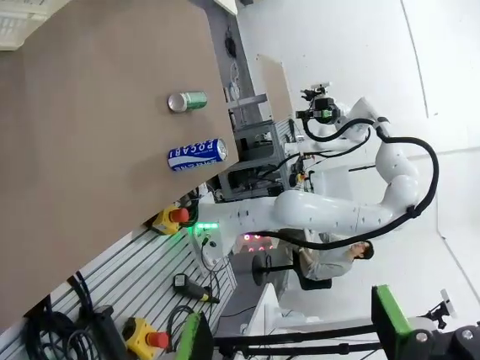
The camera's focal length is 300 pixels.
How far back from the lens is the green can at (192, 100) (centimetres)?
around 71.8cm

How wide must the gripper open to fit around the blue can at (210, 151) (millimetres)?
around 49mm

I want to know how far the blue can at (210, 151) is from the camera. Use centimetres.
around 64.4cm

